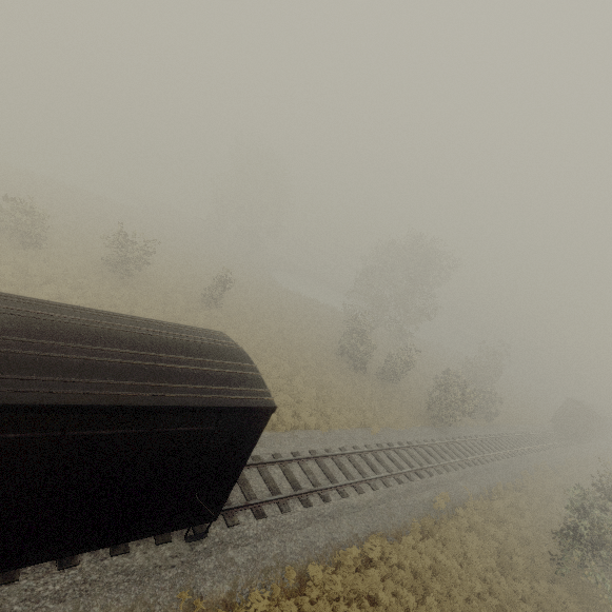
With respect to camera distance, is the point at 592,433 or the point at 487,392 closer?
the point at 487,392

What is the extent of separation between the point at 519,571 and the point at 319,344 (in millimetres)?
19793

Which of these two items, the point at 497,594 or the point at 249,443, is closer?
the point at 249,443

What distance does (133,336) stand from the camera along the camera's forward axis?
7.06m

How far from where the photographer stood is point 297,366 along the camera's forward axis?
2391 cm

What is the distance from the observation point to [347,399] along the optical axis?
22.8 meters

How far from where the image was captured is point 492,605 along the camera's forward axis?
12.2m

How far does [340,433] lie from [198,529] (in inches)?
398

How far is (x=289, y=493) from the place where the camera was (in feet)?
38.4

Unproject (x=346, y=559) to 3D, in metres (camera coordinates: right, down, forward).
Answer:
(1.30, 8.32, 10.80)

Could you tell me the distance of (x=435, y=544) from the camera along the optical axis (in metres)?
13.8

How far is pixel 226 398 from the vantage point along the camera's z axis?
22.8ft

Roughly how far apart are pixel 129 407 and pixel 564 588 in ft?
67.7

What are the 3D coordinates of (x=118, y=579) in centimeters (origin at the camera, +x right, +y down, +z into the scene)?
(-423, 619, 737)

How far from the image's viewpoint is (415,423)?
2432 centimetres

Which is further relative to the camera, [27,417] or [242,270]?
[242,270]

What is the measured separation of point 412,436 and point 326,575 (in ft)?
43.3

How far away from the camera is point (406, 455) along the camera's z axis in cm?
1880

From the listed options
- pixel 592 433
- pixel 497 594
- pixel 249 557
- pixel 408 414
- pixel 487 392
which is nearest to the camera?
pixel 249 557

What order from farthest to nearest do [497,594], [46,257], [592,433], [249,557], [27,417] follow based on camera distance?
[592,433], [46,257], [497,594], [249,557], [27,417]
